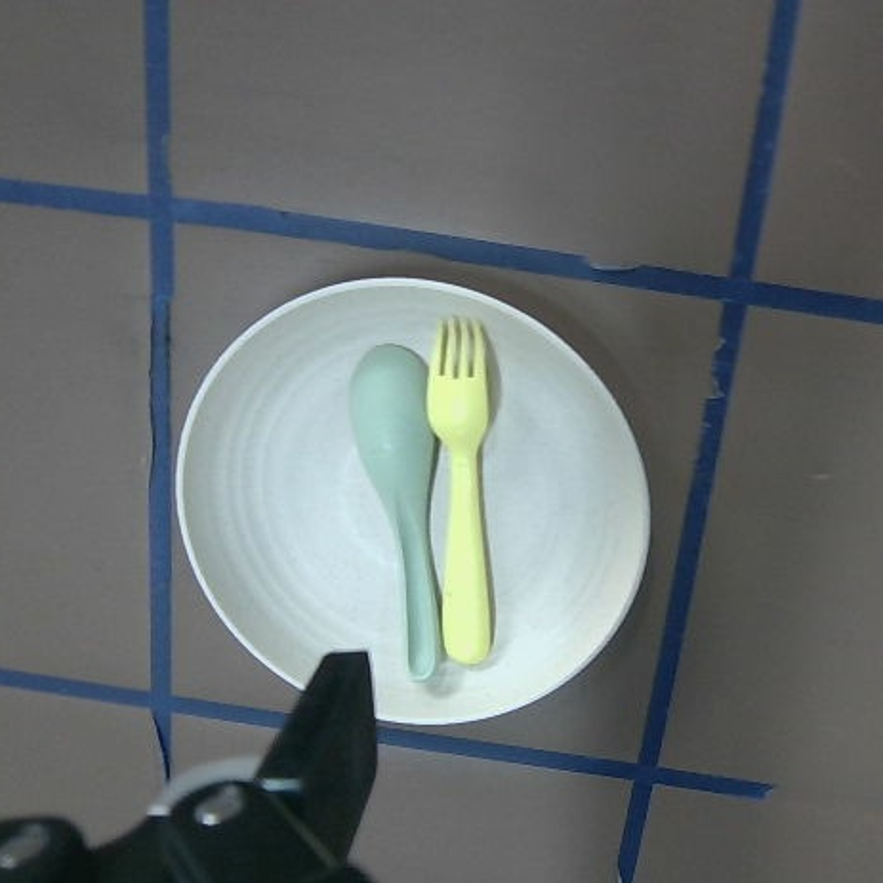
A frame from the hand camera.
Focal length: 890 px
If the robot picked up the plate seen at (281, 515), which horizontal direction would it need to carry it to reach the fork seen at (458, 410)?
right

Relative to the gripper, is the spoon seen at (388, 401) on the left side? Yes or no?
yes

